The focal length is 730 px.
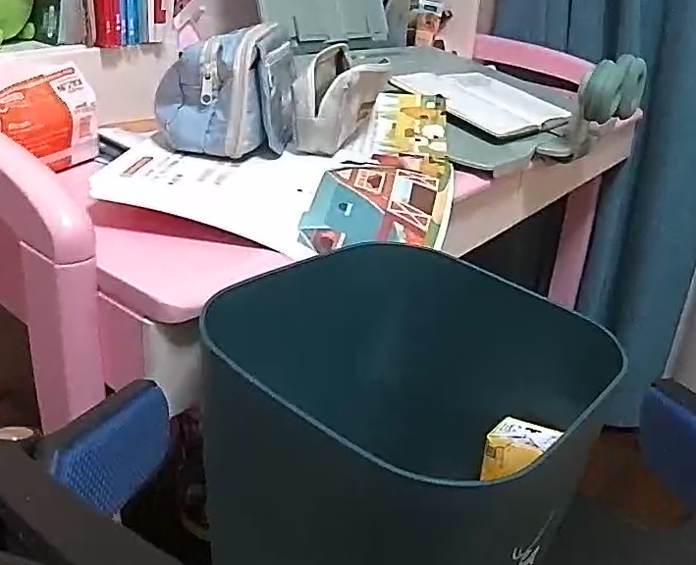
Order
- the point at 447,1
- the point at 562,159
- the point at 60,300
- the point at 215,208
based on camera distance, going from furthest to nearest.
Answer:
the point at 447,1, the point at 562,159, the point at 215,208, the point at 60,300

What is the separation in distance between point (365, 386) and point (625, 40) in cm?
102.9

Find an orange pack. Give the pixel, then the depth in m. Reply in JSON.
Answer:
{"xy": [40, 116], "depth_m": 0.606}

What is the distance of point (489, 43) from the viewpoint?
144.1 centimetres

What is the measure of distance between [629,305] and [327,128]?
1018 mm

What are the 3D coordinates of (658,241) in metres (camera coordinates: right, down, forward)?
(0.611, -0.073, 1.364)

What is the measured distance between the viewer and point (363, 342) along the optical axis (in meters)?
0.575

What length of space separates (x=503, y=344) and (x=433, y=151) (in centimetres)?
29.5

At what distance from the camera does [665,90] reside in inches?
49.71

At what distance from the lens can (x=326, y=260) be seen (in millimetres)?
527

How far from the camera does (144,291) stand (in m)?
0.462

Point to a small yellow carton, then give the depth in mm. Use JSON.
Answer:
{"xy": [516, 444], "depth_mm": 492}

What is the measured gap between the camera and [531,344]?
51.8 cm

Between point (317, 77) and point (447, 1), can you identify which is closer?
point (317, 77)

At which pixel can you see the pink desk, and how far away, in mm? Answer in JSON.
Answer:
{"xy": [179, 253], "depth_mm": 519}

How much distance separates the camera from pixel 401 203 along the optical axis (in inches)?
24.05

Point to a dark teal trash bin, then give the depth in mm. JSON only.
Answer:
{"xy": [402, 391], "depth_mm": 593}

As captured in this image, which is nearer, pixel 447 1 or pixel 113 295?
pixel 113 295

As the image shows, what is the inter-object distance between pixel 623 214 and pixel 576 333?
1.024 metres

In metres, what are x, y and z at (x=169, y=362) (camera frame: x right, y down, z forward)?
(-0.119, 0.054, 0.478)

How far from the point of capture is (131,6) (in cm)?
74.6

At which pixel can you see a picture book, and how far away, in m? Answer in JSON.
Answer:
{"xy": [395, 184], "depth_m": 0.624}
